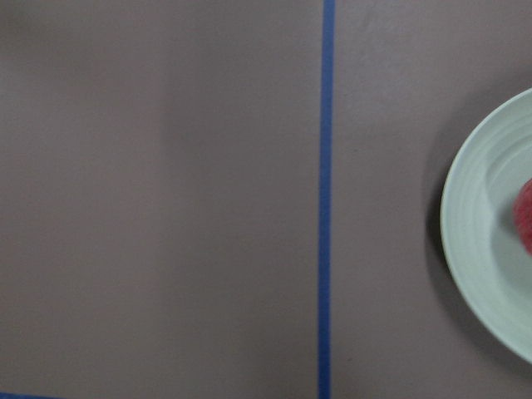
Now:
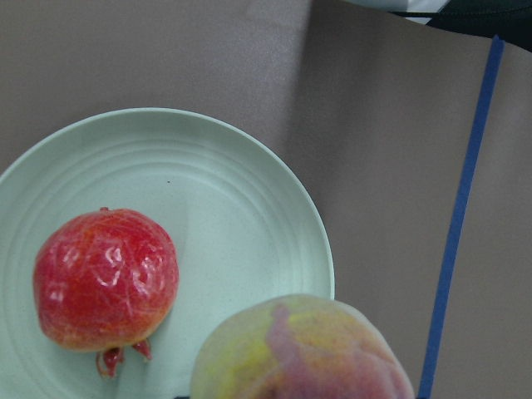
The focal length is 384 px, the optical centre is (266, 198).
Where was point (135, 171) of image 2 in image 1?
[531, 141]
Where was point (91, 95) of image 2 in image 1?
[468, 88]
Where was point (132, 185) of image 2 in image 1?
[530, 154]
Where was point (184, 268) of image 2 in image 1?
out of view
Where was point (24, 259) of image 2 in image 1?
[458, 230]
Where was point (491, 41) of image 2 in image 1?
out of view
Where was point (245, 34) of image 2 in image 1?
out of view
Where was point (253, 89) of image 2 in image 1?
out of view
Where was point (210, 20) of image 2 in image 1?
out of view
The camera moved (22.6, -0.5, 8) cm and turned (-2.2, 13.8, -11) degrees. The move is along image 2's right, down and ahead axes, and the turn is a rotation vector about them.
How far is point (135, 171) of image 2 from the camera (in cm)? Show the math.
Same point in image 1: (531, 141)
Lens distortion: small
Without the rotation = (531, 141) rotated by (2.2, -13.8, 11) degrees = (419, 171)
Parallax in x = 419 - 135 = 284 px
Pixels from centre = 419 - 266 = 153 px
Depth = (focal length · move right - pixels from centre · move ahead) / parallax = (384 · 22.6 - 153 · 8) / 284 = (8678.4 - 1224) / 284 = 7454.4 / 284 = 26.2 cm
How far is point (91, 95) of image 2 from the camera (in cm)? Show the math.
Same point in image 1: (468, 88)
Lens distortion: small
Without the rotation = (468, 88) rotated by (2.2, -13.8, 11) degrees = (380, 112)
Parallax in x = 380 - 91 = 289 px
Pixels from centre = 380 - 266 = 114 px
Depth = (focal length · move right - pixels from centre · move ahead) / parallax = (384 · 22.6 - 114 · 8) / 289 = (8678.4 - 912) / 289 = 7766.4 / 289 = 26.9 cm
